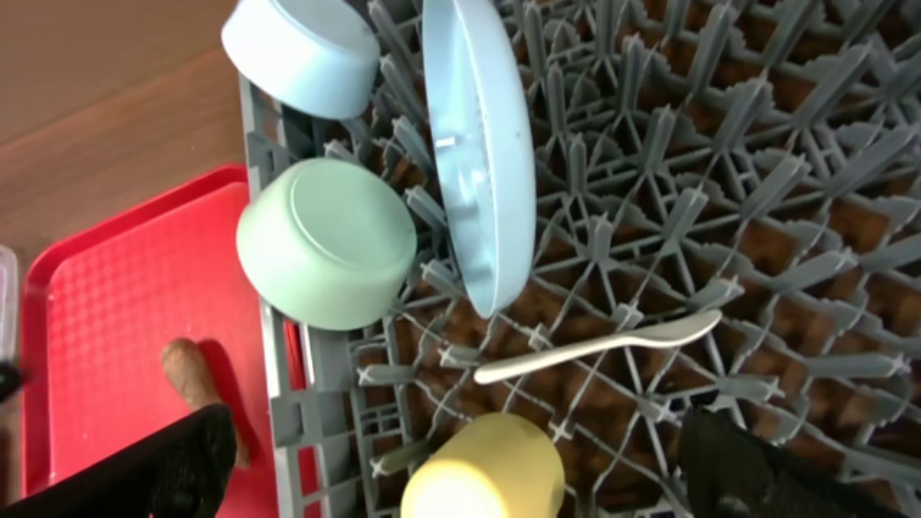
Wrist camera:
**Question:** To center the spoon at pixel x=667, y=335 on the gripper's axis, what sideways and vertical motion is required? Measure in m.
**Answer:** right 0.13 m, down 0.09 m

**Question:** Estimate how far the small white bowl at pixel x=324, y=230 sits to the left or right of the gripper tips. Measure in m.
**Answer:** left 0.08 m

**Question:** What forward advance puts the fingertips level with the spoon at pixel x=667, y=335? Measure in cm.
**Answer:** 17 cm

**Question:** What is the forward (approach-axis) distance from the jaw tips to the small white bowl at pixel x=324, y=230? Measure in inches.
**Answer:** 7 in

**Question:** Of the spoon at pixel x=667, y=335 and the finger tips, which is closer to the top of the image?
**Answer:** the spoon at pixel x=667, y=335

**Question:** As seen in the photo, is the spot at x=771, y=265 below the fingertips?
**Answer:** no

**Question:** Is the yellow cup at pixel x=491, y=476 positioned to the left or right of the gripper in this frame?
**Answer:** right

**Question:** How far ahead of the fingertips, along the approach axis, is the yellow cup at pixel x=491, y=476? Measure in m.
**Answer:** 0.09 m

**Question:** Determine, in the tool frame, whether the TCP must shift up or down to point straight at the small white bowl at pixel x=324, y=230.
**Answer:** down

